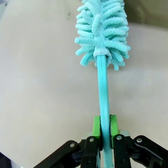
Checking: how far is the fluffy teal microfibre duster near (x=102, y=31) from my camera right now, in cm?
13.0 centimetres or so.
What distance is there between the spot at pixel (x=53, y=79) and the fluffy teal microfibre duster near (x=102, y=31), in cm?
Approximately 17.0 centimetres.
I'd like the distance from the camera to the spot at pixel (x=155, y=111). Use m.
The camera is 0.203 metres from the spot at pixel (x=155, y=111).
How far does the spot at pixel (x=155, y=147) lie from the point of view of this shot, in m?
Estimated at 0.080 metres.
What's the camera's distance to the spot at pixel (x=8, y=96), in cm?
Depth: 31.2 centimetres.
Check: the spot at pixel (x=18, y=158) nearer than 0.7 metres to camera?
yes
